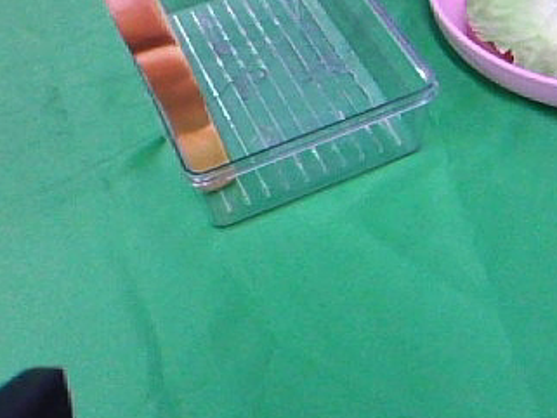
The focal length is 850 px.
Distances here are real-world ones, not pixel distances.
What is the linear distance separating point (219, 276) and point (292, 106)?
0.381 feet

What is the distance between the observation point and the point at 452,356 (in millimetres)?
382

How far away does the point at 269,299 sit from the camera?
0.411 m

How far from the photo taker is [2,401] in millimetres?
106

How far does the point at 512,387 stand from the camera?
370 millimetres

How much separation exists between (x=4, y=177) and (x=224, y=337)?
0.539 feet

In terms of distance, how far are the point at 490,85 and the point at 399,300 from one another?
150 mm

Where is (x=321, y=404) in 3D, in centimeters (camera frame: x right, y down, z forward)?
(1.9, 8.6, 37.6)

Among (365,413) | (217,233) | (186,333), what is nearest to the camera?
(365,413)

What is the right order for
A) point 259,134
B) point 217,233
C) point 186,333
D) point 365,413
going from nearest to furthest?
point 365,413 < point 186,333 < point 217,233 < point 259,134

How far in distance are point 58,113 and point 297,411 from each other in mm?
234

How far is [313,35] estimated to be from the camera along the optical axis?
1.699 ft

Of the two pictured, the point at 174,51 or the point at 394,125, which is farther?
the point at 394,125

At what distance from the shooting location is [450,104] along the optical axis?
1.552 ft

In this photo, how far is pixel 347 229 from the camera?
430mm

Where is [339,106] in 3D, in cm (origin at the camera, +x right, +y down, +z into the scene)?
(3.4, -5.8, 48.0)

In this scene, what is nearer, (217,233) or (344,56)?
(217,233)

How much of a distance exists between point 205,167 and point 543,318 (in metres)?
0.180

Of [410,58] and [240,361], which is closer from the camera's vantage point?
[240,361]

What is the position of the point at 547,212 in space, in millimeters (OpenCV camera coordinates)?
(135, 2, 423)

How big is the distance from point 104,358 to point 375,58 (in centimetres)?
21.8

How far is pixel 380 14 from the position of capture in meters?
0.450

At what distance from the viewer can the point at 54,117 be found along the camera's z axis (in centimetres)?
50.2
